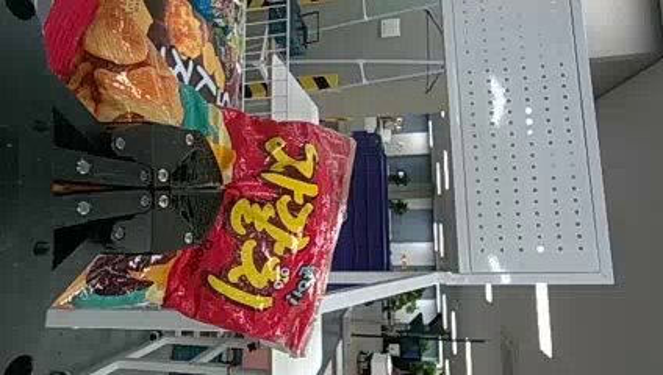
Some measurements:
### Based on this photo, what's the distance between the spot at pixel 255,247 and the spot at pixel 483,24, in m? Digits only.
0.491

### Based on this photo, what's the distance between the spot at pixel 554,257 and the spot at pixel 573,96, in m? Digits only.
0.230

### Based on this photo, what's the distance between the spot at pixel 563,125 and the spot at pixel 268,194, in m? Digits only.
0.465

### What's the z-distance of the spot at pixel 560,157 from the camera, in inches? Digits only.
18.6

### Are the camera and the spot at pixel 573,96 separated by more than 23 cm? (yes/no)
Yes

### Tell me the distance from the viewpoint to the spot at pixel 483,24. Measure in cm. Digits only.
50.1

